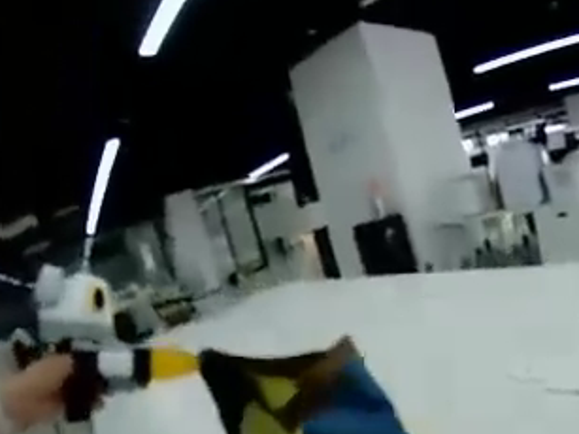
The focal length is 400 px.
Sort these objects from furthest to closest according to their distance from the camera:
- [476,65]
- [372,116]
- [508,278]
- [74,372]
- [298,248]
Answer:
[298,248] → [476,65] → [372,116] → [508,278] → [74,372]

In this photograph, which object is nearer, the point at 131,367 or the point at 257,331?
the point at 131,367

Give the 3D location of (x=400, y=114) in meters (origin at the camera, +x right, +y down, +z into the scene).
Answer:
(0.828, -0.817, 2.963)

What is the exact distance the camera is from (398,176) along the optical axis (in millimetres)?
2867

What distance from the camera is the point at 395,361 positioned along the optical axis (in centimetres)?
72.5

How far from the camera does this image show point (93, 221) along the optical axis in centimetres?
593.0

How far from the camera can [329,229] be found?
367.3cm

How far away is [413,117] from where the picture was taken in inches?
118.99

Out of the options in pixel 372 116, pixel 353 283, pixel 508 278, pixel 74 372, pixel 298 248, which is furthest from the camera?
pixel 298 248

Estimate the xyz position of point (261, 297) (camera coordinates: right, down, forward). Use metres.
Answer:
(-0.144, 0.379, 1.906)

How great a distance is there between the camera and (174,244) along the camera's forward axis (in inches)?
243.75

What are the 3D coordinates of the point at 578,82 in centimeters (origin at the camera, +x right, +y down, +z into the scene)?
(433.0, -236.2, 486.7)

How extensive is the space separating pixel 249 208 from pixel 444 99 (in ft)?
13.026

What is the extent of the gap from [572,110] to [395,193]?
4577mm

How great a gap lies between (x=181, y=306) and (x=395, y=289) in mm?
4533

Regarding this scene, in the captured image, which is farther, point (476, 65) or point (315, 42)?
point (476, 65)

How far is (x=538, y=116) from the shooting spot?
17.681ft

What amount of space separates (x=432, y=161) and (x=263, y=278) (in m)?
3.952

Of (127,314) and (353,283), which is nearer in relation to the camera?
(353,283)

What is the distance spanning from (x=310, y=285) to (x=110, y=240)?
507.3 cm

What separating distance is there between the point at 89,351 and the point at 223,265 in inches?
240.12

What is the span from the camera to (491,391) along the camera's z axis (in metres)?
0.493

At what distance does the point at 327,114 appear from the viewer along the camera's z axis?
3.417 m
